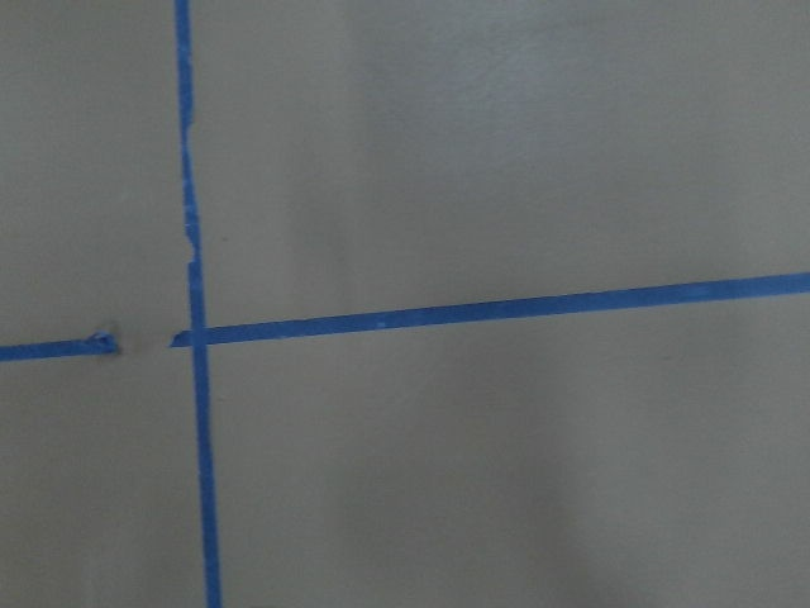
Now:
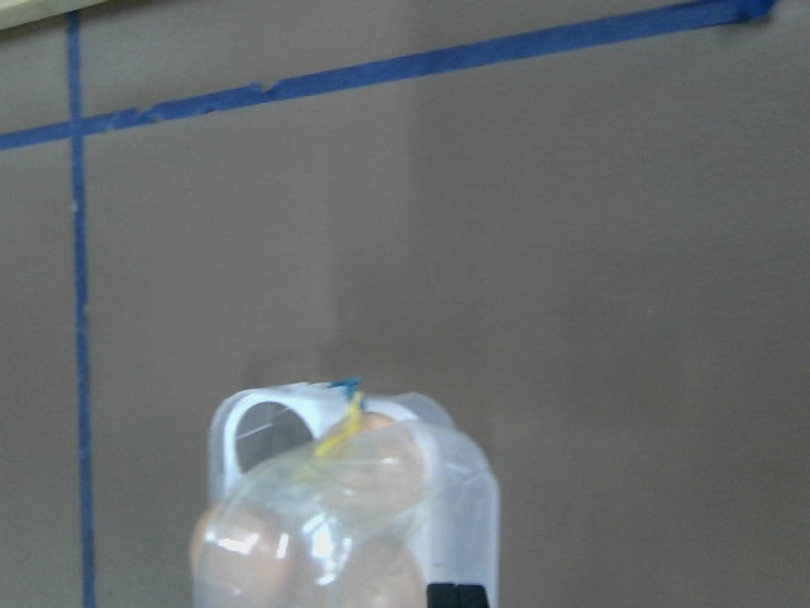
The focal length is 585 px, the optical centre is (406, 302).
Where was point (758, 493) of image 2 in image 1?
out of view
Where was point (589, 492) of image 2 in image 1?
out of view
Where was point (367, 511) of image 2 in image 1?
out of view
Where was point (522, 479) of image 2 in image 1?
out of view
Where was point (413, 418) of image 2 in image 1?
out of view
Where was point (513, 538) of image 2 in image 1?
out of view
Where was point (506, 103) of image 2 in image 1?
[22, 395]
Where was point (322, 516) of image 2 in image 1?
out of view
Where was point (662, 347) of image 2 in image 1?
[113, 558]
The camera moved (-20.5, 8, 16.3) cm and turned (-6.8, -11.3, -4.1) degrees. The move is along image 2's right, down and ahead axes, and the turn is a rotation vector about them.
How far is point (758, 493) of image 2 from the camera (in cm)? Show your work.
Same point in image 1: out of view, so can't triangulate
Estimated depth ~ 21.0 cm
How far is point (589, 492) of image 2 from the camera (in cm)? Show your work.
Same point in image 1: out of view, so can't triangulate
Estimated depth ~ 23.2 cm
